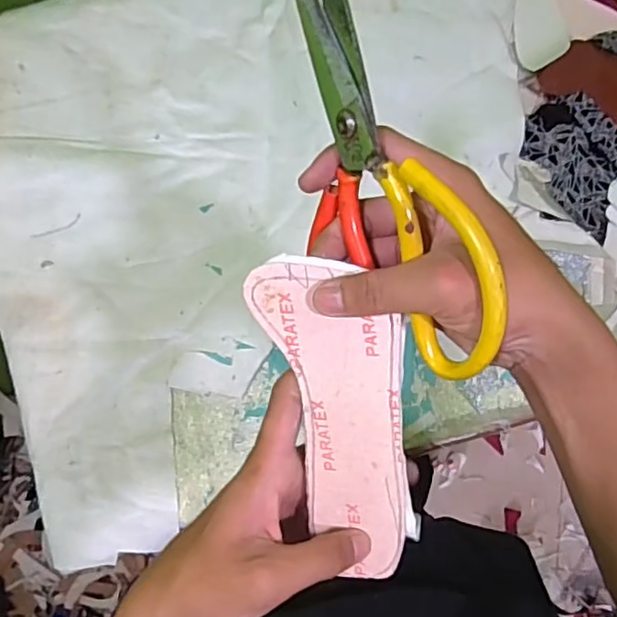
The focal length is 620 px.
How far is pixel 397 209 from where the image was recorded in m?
0.289

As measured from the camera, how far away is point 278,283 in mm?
304

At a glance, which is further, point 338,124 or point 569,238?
point 569,238

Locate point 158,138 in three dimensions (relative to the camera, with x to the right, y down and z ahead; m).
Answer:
(-0.166, -0.189, 0.740)

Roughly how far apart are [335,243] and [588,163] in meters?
0.520

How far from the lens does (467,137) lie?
0.724 metres

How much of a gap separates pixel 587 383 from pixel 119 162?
0.597m

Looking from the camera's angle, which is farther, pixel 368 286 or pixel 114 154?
pixel 114 154

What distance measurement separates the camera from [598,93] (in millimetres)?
710

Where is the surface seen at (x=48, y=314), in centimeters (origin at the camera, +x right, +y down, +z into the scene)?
(-27.7, 0.9, 70.2)

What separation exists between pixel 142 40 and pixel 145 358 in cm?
36.5

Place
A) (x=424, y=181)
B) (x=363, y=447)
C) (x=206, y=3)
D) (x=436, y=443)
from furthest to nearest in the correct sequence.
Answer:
(x=206, y=3), (x=436, y=443), (x=363, y=447), (x=424, y=181)

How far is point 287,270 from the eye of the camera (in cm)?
30.3

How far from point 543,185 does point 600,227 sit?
8.3 cm

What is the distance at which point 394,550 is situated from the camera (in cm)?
30.5

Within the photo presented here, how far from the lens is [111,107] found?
744 mm

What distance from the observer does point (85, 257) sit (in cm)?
71.4

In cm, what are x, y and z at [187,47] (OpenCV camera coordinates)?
(-13.5, -29.7, 75.7)

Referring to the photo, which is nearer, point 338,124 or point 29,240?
point 338,124

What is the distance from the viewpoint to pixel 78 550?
65.4cm

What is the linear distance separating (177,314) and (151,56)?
0.984ft

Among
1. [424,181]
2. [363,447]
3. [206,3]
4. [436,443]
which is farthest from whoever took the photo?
[206,3]

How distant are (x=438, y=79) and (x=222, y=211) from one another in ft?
0.956
